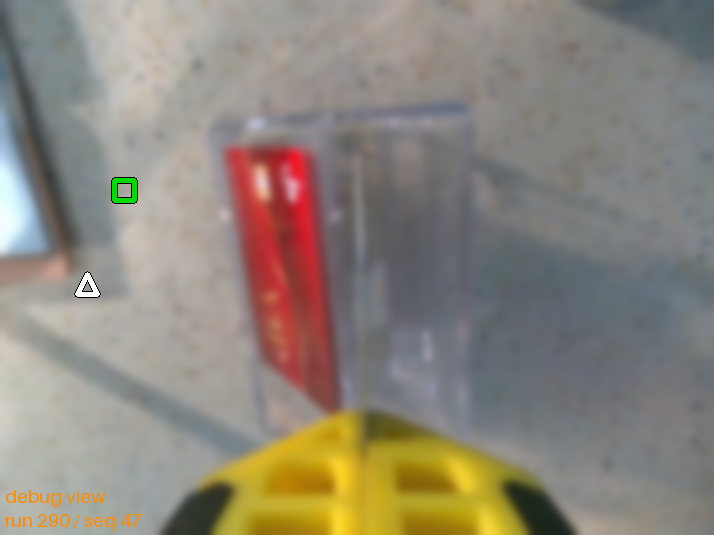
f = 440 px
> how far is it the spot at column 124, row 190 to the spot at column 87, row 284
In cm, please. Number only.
4.7
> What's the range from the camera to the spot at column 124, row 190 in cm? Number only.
16.9
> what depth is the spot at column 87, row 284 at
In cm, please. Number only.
18.4
